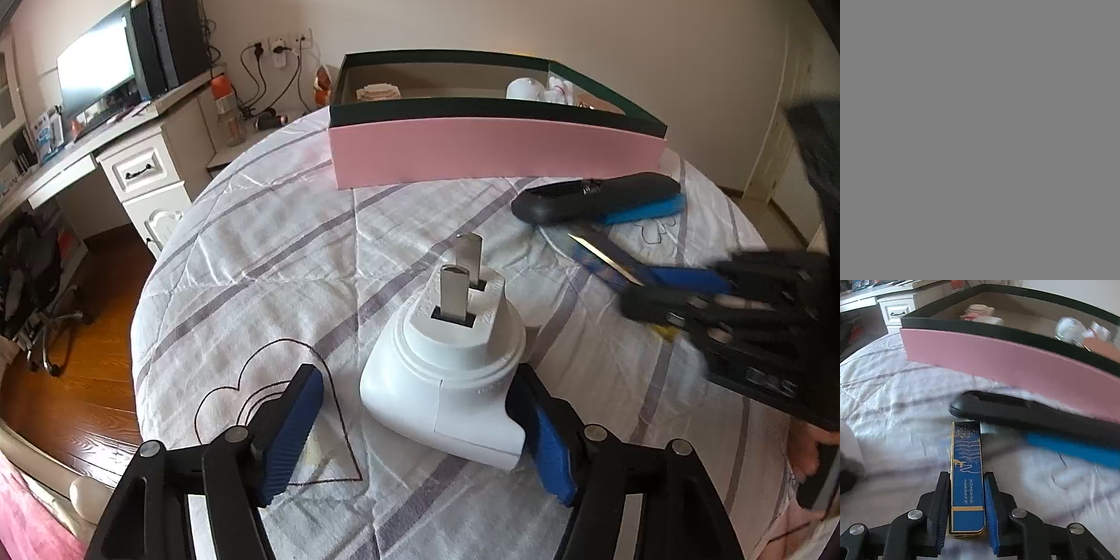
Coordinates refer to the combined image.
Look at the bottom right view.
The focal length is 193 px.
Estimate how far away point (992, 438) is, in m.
0.142
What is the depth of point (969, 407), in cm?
13.3
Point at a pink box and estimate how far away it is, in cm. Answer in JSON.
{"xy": [1016, 363], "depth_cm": 15.9}
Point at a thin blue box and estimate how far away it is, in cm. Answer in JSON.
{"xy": [967, 466], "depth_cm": 11.7}
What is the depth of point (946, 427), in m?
0.150
